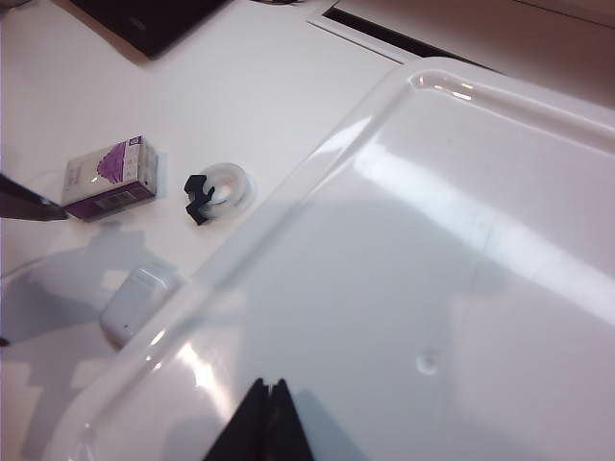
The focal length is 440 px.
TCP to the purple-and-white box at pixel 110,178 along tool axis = 276 millimeters.
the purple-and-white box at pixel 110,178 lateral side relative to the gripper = Left.
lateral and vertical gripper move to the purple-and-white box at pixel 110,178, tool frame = Left: 170 millimeters; down: 77 millimeters.
